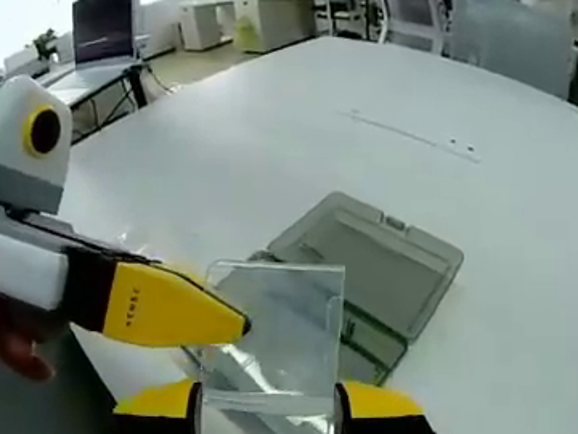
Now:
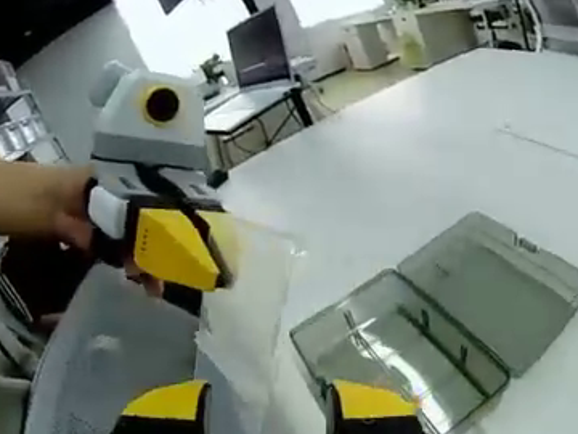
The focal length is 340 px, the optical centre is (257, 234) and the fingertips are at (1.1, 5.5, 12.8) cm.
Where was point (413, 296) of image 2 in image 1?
[287, 275]
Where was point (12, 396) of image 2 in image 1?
out of view
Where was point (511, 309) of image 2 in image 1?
[386, 282]
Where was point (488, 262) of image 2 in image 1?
[354, 240]
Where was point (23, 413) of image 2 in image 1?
out of view
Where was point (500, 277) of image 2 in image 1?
[367, 253]
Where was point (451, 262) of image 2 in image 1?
[318, 241]
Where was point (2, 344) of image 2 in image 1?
out of view
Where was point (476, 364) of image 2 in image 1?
[366, 337]
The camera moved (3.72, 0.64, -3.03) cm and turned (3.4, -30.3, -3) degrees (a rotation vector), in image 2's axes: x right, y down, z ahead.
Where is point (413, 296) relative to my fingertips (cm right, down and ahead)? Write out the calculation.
Match in image 1: (287, 275)
Lens distortion: too large to triangulate
Depth by eye ≈ 28.2 cm
Right of the camera ≈ 14.2 cm
Down from the camera ≈ 5.7 cm
From the fingertips = (right, down, depth) - fingertips = (14.2, 5.7, 28.2) - (1.1, 5.5, 12.8) = (13.1, 0.2, 15.4) cm
Is that point where the fingertips would close? no
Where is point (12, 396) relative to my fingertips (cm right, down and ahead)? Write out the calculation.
Match in image 1: out of view, so can't triangulate
Depth by eye ≈ 18.7 cm
Right of the camera ≈ -18.8 cm
Down from the camera ≈ 12.4 cm
From the fingertips = (right, down, depth) - fingertips = (-18.8, 12.4, 18.7) - (1.1, 5.5, 12.8) = (-19.9, 6.9, 5.9) cm
Is that point where the fingertips would close? no
